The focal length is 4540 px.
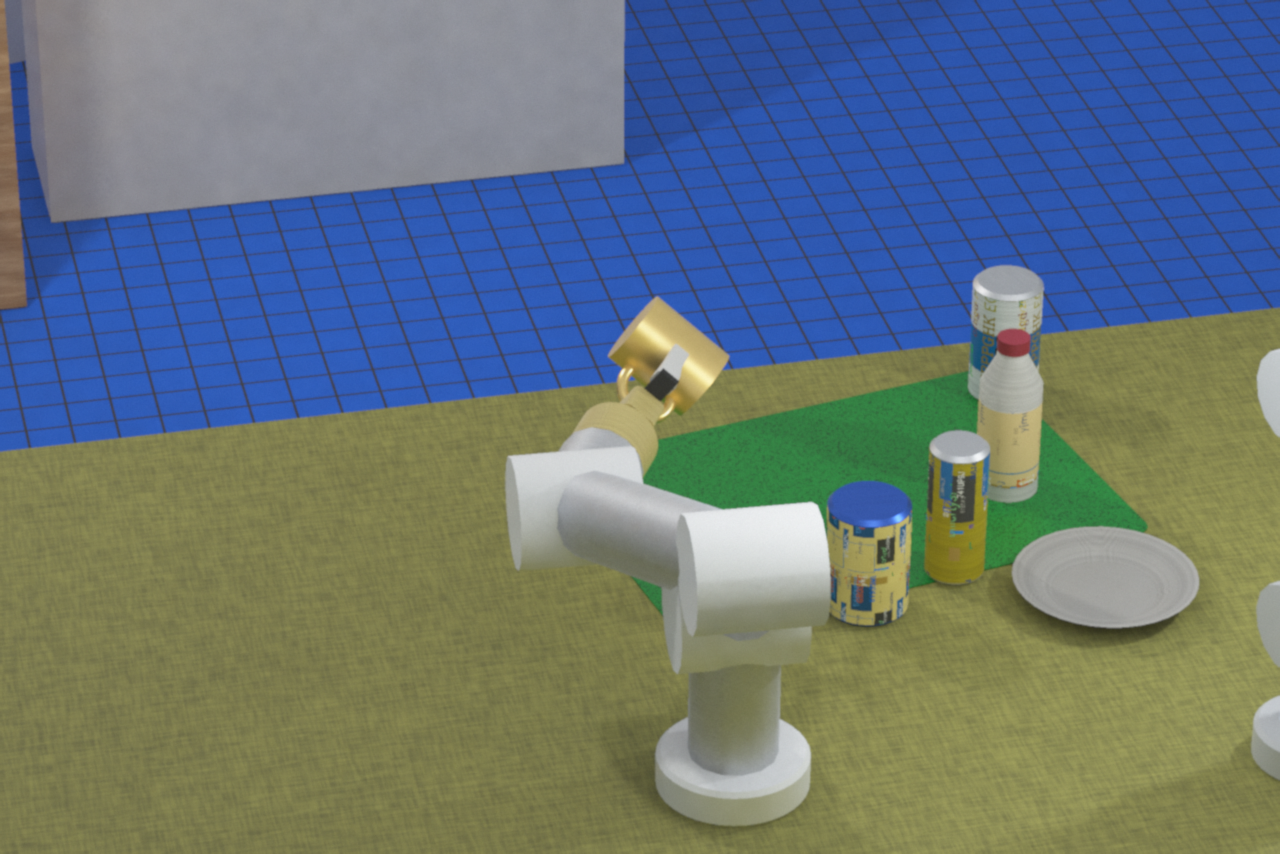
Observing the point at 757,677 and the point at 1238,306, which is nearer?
the point at 757,677

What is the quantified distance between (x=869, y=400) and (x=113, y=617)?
77.9 cm

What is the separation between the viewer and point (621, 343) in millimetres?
4026

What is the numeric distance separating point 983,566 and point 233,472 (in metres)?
0.705

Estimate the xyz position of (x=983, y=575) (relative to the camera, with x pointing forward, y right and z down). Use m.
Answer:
(4.053, 0.307, 0.133)

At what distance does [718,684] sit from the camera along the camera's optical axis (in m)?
3.682

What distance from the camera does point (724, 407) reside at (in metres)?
4.305

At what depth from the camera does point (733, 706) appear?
12.107 feet

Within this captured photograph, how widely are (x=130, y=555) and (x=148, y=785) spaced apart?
35.9 cm

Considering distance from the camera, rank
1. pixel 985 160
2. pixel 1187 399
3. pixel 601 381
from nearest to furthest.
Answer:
pixel 1187 399 < pixel 601 381 < pixel 985 160

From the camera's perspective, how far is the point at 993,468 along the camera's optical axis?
13.592 feet

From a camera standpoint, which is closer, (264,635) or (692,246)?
(264,635)

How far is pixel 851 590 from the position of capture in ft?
12.981

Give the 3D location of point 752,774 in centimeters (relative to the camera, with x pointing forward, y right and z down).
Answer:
(372.7, 9.2, 28.6)

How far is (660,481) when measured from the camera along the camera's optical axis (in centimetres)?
418.6

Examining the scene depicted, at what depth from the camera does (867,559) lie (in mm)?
3936

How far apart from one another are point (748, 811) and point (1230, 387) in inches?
34.04

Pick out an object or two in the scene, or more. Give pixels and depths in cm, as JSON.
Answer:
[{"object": "plate", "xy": [1105, 577], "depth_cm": 404.1}]
